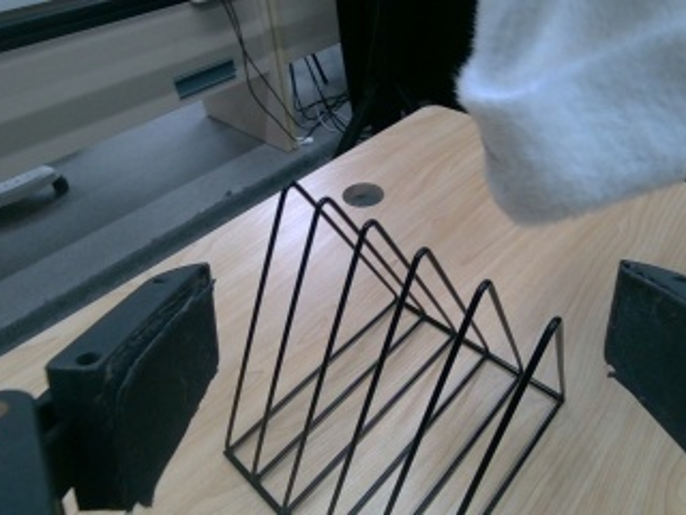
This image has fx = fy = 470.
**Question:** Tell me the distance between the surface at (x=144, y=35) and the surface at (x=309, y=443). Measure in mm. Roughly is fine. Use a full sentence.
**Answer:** The Euclidean distance from the surface at (x=144, y=35) to the surface at (x=309, y=443) measures 1295 millimeters.

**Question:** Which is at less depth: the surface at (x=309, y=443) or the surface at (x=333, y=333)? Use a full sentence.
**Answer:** Measured from the camera, the closer of the surface at (x=309, y=443) and the surface at (x=333, y=333) is the surface at (x=333, y=333).

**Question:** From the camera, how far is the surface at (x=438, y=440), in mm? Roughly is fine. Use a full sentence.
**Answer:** Seen from the camera, the surface at (x=438, y=440) lies at a depth of 323 millimeters.

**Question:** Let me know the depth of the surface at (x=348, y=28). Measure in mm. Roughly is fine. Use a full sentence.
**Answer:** The z-distance from the camera to the surface at (x=348, y=28) is 1600 millimeters.

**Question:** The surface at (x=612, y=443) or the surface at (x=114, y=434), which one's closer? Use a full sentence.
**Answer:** In this photo, of the surface at (x=114, y=434) and the surface at (x=612, y=443), the one closer to the camera is the surface at (x=114, y=434).

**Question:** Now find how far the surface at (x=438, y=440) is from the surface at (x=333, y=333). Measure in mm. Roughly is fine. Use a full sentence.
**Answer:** A straight line from the surface at (x=333, y=333) to the surface at (x=438, y=440) would be 117 millimeters long.

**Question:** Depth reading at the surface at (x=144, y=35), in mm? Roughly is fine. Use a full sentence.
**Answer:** The camera is separated from the surface at (x=144, y=35) by 1270 millimeters.

